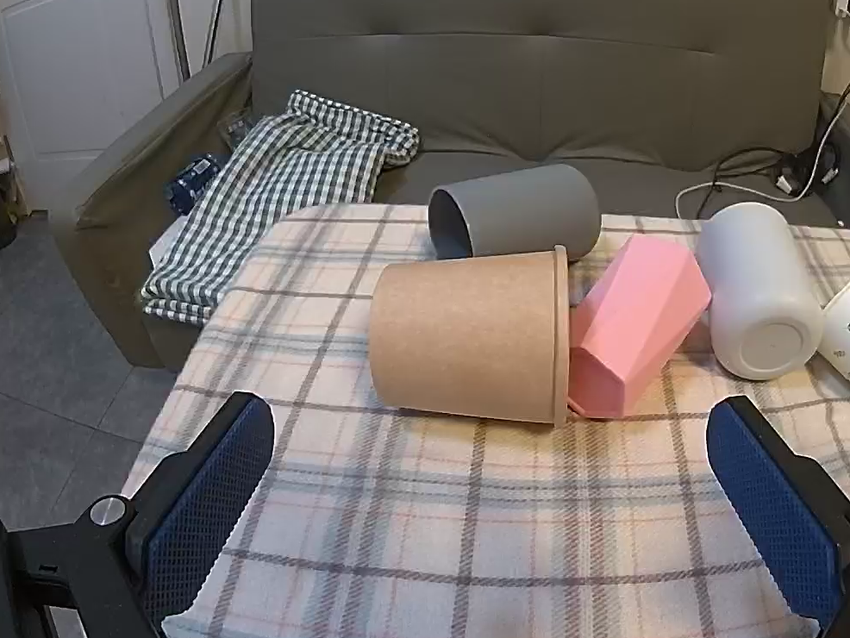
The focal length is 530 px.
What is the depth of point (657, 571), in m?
0.194
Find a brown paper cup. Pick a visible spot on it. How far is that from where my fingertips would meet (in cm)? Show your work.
Where the fingertips would meet: at (487, 385), depth ≈ 13.1 cm
Brown paper cup: at (471, 336), depth ≈ 22.4 cm
Ahead = object depth − fingertip depth = 22.4 − 13.1 = 9.3 cm
Right of the fingertips ≈ -0.7 cm
Down from the fingertips ≈ 0.3 cm
Total distance = √(ahead² + right² + down²) = √(9.3² + (-0.7)² + 0.3²) = 9.3 cm
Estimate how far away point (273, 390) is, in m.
0.273
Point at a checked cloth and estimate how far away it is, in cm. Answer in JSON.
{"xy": [423, 593], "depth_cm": 18.6}
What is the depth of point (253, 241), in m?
0.686
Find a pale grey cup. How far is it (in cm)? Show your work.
Location: (543, 208)
Edges: (428, 212), (599, 212)
Apparent span = 599 − 428 = 171 px
Physical span ≈ 11.4 cm
Distance = focal length × physical span / apparent span = 530 × 11.4 / 171 = 35.3 cm
